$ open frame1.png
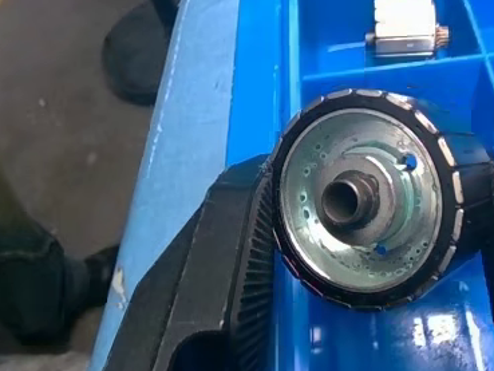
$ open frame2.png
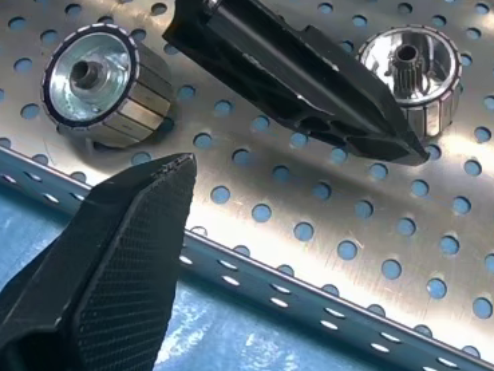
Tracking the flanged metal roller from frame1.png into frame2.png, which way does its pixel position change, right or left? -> left
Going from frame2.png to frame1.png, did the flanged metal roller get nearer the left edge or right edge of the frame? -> right edge
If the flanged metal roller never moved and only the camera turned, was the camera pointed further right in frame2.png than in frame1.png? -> yes
